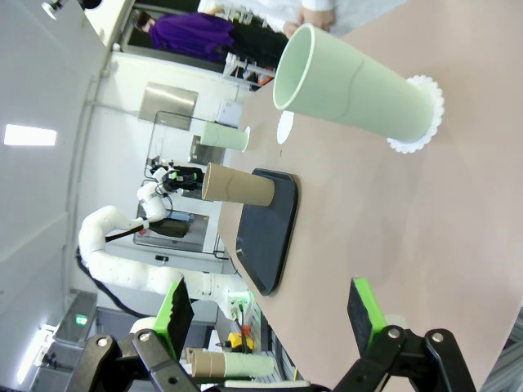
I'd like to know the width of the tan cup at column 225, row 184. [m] roughly 0.070 m
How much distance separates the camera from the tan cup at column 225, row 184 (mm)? roughly 639 mm
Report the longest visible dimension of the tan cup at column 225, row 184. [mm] roughly 161 mm
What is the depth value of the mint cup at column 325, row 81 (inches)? roughly 9.0 in
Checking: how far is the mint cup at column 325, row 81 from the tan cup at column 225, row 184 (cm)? roughly 43.7 cm
